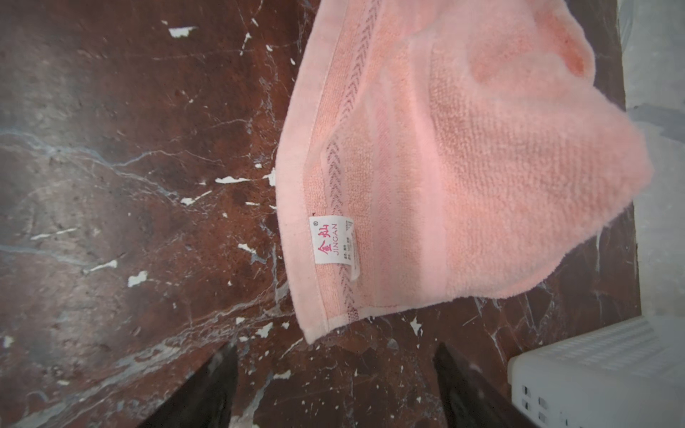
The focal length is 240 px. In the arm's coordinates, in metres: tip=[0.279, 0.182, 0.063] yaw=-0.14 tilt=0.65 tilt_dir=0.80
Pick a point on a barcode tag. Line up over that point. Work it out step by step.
Barcode tag: at (334, 243)
Where the gripper would land: (294, 310)
Offset right in the picture ~ 0.021 m
Offset up in the picture ~ 0.037 m
Picture right, in the arm's axes = (cos(yaw), sin(yaw)) = (cos(-0.14), sin(-0.14)) = (0.990, -0.140)
Picture up, in the arm's axes = (-sin(yaw), cos(yaw)) = (0.140, 0.990)
Move = offset right * picture right + offset up * picture up = 0.021 * (0.990, -0.140) + 0.037 * (0.140, 0.990) = (0.026, 0.034) m
New position = tip + move = (0.279, 0.182) + (0.026, 0.034) = (0.305, 0.216) m
Length of the move = sqrt(0.026**2 + 0.034**2) = 0.043 m
Already lined up (within 0.02 m)? 0.043 >= 0.02, so no
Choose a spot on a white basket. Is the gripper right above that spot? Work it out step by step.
White basket: at (605, 379)
Where the gripper would land: (294, 310)
Offset right in the picture ~ 0.196 m
Offset up in the picture ~ -0.049 m
Picture right, in the arm's axes = (cos(yaw), sin(yaw)) = (cos(-0.14), sin(-0.14)) = (0.990, -0.140)
Picture up, in the arm's axes = (-sin(yaw), cos(yaw)) = (0.140, 0.990)
Move = offset right * picture right + offset up * picture up = 0.196 * (0.990, -0.140) + (-0.049) * (0.140, 0.990) = (0.187, -0.076) m
New position = tip + move = (0.279, 0.182) + (0.187, -0.076) = (0.466, 0.106) m
Length of the move = sqrt(0.187**2 + (-0.076)**2) = 0.202 m
Lined up (within 0.02 m)? 0.202 >= 0.02, so no
